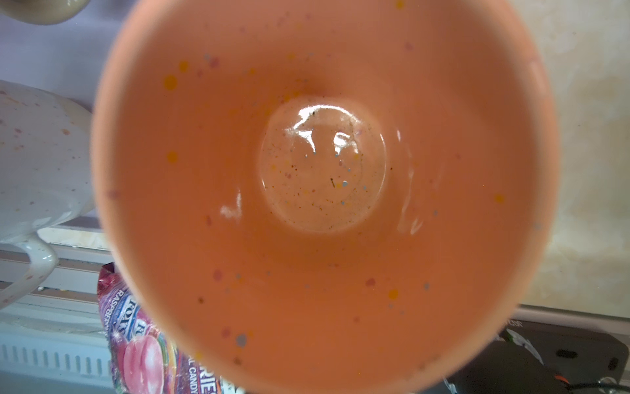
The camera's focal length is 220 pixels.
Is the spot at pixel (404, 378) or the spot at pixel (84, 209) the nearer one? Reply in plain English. The spot at pixel (404, 378) is closer.
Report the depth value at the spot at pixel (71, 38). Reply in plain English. 0.166 m.
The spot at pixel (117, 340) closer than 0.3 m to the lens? yes
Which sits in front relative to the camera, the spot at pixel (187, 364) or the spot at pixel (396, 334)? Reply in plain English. The closer one is the spot at pixel (396, 334).
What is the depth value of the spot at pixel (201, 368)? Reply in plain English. Looks like 0.167 m.
